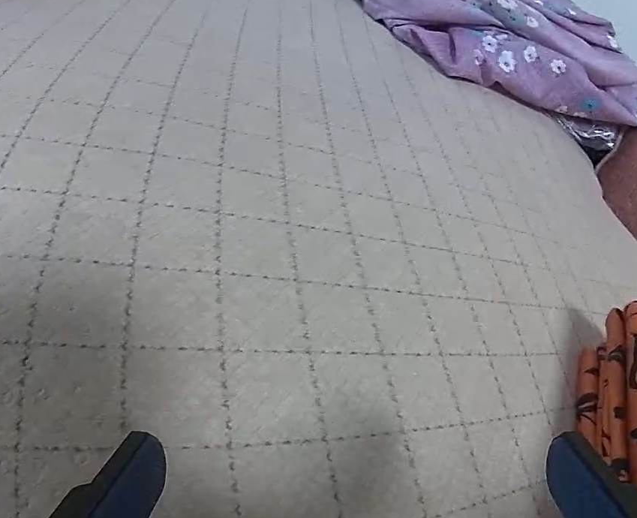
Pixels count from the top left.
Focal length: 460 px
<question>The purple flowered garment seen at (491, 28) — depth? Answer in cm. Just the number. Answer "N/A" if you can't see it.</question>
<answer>49.5</answer>
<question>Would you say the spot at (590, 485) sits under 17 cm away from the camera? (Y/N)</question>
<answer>Y</answer>
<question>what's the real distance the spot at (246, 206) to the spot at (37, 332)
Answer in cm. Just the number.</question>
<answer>11.3</answer>
